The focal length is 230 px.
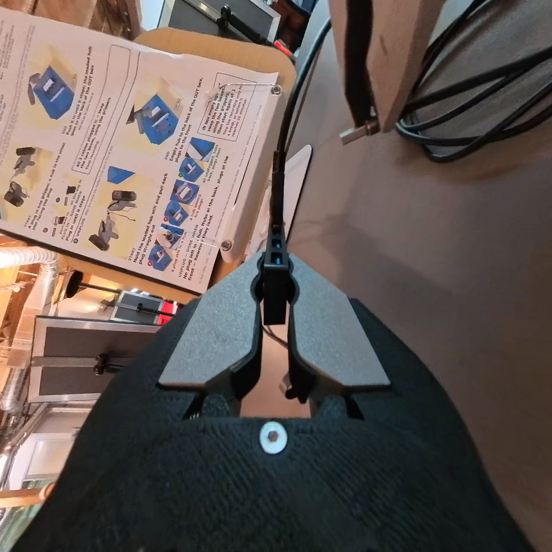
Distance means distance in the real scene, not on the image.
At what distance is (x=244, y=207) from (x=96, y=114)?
248mm

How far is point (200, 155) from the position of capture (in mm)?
286

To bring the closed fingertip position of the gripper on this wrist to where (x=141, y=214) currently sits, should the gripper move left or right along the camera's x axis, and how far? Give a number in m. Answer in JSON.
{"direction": "left", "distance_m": 0.165}

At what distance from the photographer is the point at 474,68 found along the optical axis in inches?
6.20

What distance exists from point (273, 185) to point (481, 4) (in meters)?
0.20

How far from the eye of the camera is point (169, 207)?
11.15 inches

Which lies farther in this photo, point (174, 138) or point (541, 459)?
point (174, 138)

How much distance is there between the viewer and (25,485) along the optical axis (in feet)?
15.14

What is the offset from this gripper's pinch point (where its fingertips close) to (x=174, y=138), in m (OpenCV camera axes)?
(-0.127, -0.157, 0.139)

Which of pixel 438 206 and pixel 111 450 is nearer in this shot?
pixel 111 450

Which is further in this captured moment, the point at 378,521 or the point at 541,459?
the point at 541,459

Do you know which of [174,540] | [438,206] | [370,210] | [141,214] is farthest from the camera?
[141,214]

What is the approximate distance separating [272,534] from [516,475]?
0.376ft

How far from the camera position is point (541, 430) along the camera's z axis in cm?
8.9

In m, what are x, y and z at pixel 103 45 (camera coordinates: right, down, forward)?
(-0.224, -0.300, 0.301)

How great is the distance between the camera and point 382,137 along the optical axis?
0.22 metres

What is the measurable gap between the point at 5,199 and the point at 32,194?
0.04 m

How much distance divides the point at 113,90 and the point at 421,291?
42.7 centimetres

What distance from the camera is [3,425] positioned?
15.263 ft

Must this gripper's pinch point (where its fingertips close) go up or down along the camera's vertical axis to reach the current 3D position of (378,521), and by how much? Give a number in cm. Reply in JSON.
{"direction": "down", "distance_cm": 5.7}

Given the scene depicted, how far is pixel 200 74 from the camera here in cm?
29.5

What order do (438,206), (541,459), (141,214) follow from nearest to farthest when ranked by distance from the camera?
(541,459) < (438,206) < (141,214)

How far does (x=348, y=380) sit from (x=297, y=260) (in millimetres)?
67

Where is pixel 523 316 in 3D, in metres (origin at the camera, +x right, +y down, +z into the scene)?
(0.109, 0.018, 0.102)

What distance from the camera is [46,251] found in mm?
3730

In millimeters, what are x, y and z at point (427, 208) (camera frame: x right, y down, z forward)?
(103, -47, 158)

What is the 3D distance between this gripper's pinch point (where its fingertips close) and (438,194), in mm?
115
